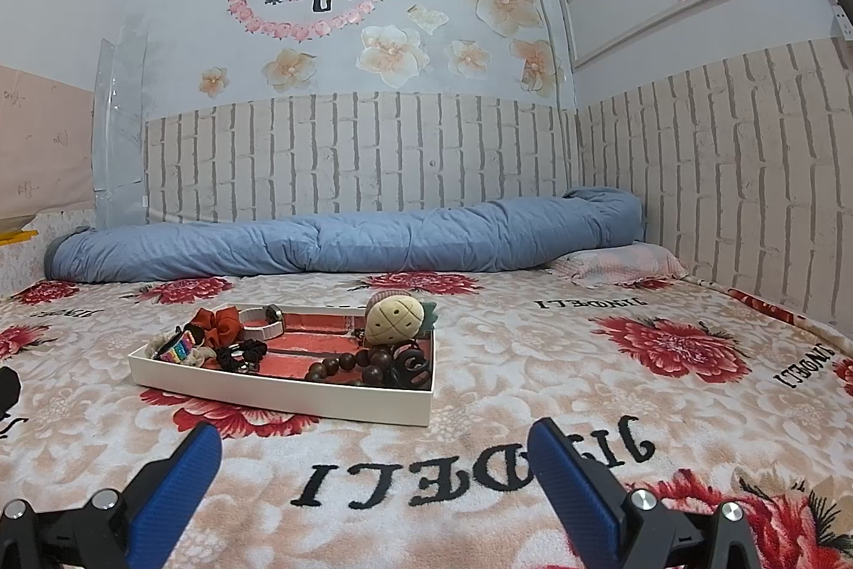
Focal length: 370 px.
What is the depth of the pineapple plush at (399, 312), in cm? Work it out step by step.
True size ~ 5.0 cm
Edge pixels: (399, 290), (399, 342)
Apparent size = 342 - 290 = 52 px
Distance = focal length * true size / apparent size = 370 * 5.0 / 52 = 35.6 cm
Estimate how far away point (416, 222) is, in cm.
103.7
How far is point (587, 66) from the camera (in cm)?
109.6
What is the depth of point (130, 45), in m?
1.091
